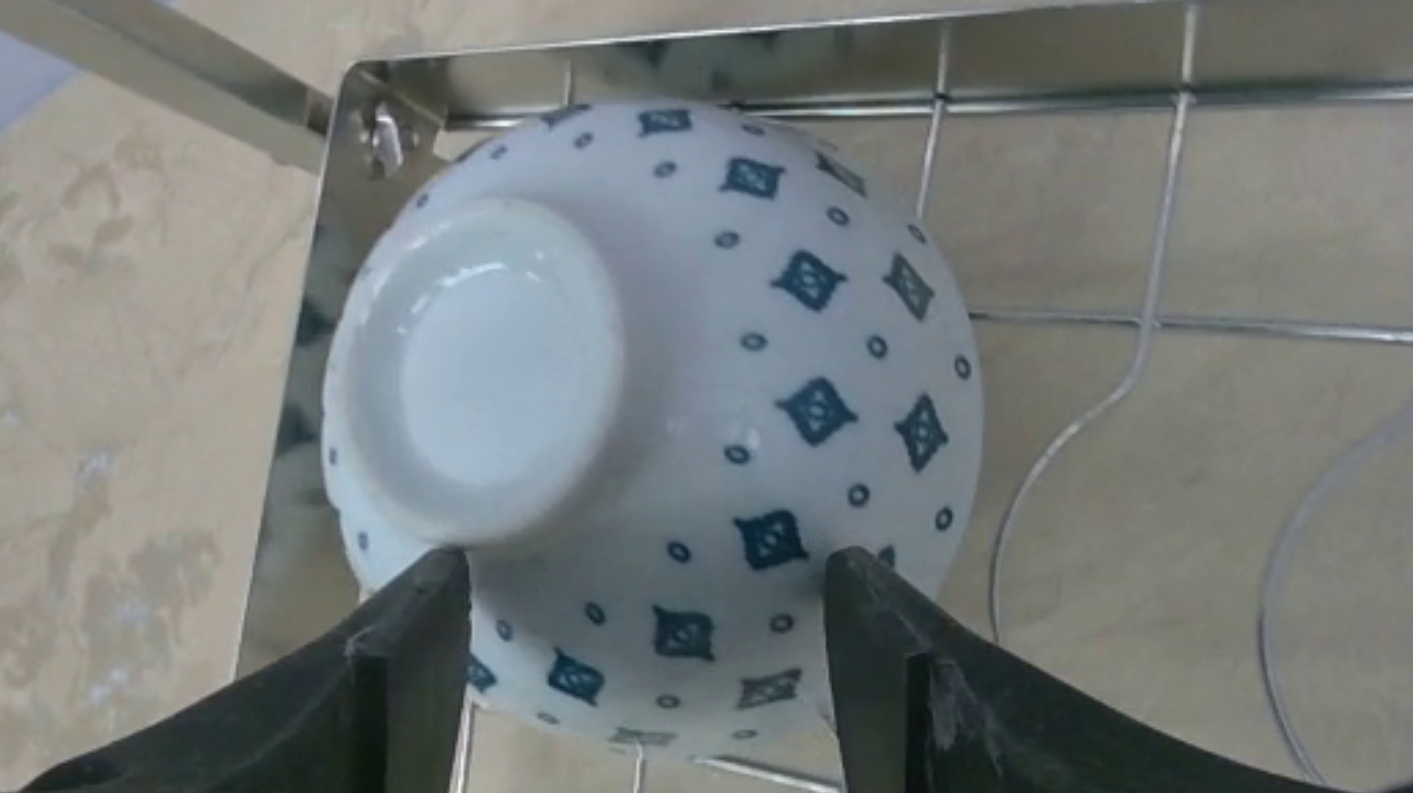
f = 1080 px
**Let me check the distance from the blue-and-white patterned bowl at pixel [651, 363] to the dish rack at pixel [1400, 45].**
About 154 millimetres

